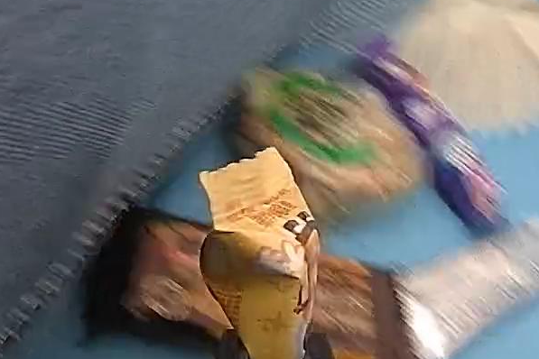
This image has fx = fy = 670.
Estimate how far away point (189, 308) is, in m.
0.208
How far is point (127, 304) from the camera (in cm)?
20.1
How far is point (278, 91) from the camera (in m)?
0.293
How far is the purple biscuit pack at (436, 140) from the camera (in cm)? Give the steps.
Physical size ≈ 11.7 cm
Edge pixels: (369, 42), (497, 229)
Size in the image = sqrt((497 - 369)^2 + (229 - 42)^2) = 227 px
Depth = focal length * physical size / size in the image = 670 * 11.7 / 227 = 34.5 cm
